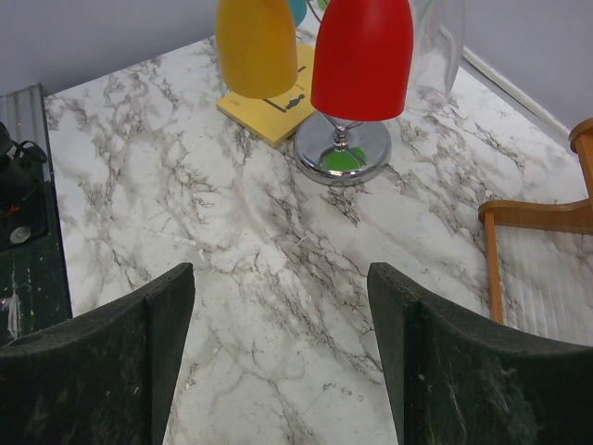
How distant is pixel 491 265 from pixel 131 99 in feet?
2.149

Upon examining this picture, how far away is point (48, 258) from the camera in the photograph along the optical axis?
1.657ft

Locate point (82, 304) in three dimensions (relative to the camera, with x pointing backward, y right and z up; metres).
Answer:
(-0.462, -0.275, -0.103)

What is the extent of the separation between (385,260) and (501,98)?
360 millimetres

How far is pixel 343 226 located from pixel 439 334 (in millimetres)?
408

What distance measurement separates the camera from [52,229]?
1.735 ft

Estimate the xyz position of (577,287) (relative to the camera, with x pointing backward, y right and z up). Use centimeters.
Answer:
(-41.3, 32.0, -7.3)

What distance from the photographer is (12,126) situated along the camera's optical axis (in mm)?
666

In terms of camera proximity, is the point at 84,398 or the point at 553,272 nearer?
the point at 84,398

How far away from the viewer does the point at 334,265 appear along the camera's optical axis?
45.8 centimetres

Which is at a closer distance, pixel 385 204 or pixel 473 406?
pixel 473 406

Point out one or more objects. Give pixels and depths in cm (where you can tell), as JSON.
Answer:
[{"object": "flat yellow sheet", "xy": [279, 115], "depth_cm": 59.2}, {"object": "marble table", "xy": [233, 233], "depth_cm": 49.8}, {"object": "yellow wine glass", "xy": [257, 42]}]

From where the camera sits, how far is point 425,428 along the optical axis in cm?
8.9

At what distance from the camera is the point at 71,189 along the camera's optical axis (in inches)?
22.43

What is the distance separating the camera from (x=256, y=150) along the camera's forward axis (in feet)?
1.885

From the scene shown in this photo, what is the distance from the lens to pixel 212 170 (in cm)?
56.2

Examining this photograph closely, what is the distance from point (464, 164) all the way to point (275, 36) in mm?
337
